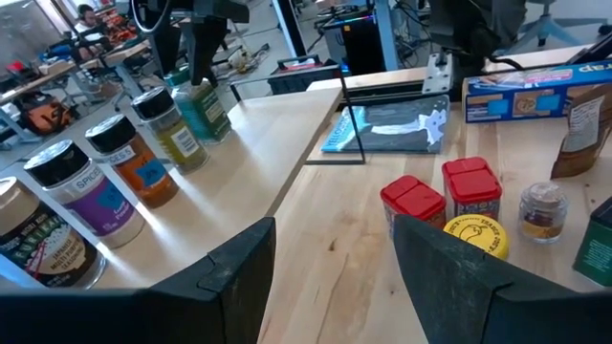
| fingertips to the red-lidded spice box @ (472, 186) | 0.27 meters. |
| lateral correction for the black-lidded orange jar @ (113, 138) | 0.22 meters left. |
| distance, fingertips to the yellow-lidded jar @ (472, 227) | 0.19 meters. |
